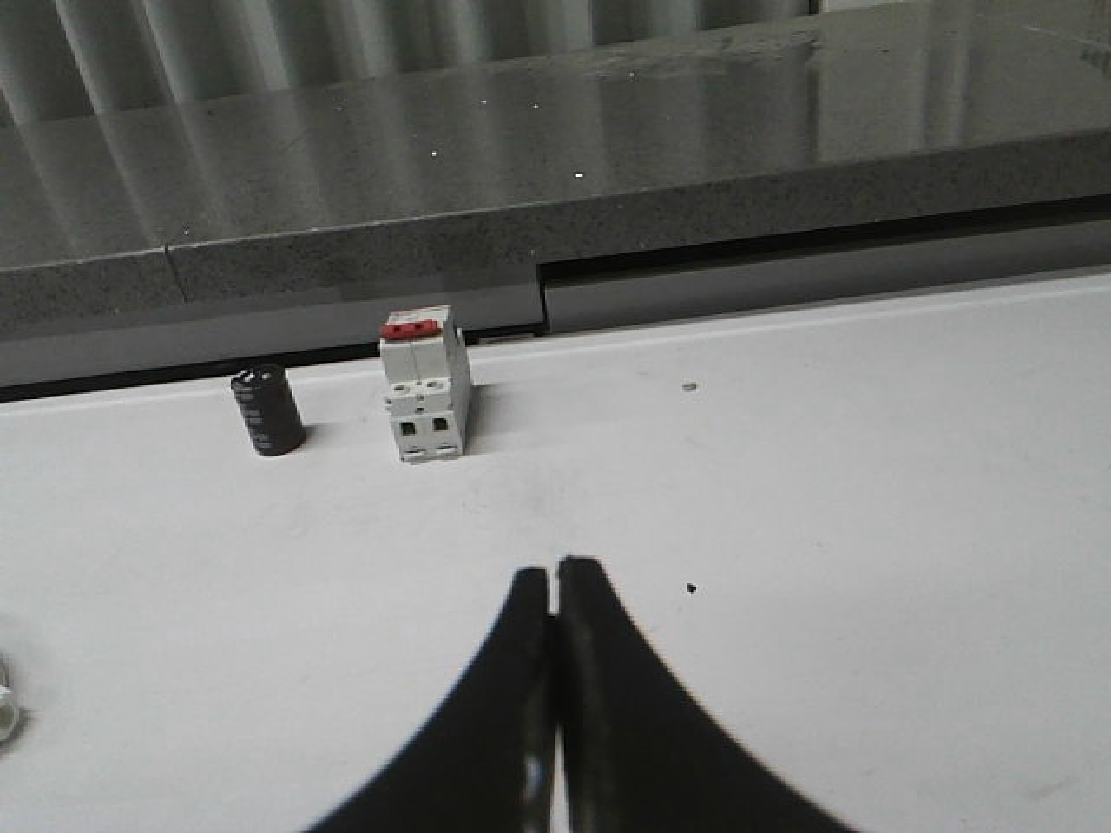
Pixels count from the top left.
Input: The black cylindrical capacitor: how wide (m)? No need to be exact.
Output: 0.03
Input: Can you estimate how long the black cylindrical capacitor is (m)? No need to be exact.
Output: 0.05
